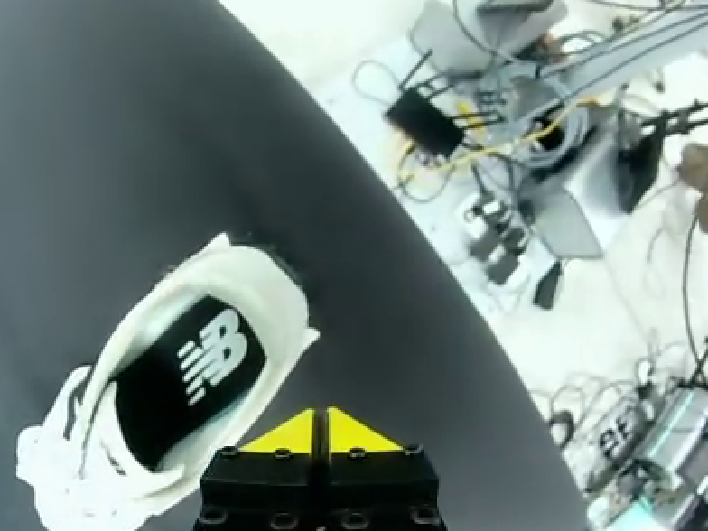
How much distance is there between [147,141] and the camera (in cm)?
23.1

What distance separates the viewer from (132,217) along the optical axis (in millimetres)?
231

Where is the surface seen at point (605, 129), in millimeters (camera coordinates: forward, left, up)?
(852, -714, 379)

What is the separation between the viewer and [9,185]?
20.6 cm

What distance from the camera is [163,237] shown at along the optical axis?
236 mm

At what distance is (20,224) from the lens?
21.1cm

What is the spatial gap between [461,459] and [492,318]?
784 mm

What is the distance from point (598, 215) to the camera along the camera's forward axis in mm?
818

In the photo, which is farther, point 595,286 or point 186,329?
point 595,286

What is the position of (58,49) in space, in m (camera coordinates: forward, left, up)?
(0.209, 0.243, 0.185)

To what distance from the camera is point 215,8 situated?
9.32 inches

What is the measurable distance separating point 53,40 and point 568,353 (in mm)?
1510

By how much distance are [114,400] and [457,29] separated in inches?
36.00

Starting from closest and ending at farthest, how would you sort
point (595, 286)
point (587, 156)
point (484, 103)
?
point (587, 156)
point (484, 103)
point (595, 286)

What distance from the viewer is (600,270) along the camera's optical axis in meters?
1.213

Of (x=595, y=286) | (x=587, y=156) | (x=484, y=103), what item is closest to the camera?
(x=587, y=156)

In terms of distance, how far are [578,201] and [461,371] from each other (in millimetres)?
737

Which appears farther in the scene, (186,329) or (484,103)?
(484,103)

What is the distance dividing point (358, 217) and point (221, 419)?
0.158 metres

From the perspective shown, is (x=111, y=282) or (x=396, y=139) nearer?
(x=111, y=282)

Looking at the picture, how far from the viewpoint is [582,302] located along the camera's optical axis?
119.6cm

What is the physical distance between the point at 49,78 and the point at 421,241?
0.331 metres

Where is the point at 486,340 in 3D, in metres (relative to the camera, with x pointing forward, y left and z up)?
(0.285, -0.105, -0.059)
